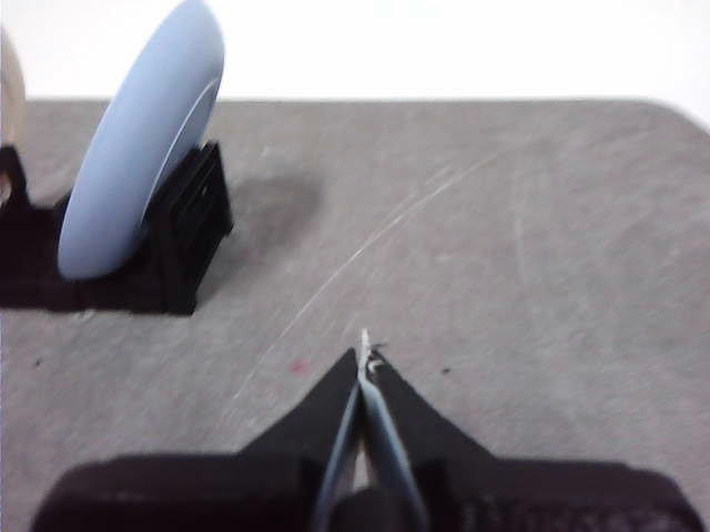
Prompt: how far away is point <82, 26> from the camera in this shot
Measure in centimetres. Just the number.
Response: 64.1

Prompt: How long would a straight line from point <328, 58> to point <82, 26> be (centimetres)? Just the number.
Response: 31.6

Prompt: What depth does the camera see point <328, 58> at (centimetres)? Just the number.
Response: 67.6

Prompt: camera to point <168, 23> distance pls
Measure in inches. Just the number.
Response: 10.4

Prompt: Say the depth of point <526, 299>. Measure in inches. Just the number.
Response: 14.1

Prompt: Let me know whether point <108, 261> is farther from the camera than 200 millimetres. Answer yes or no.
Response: yes

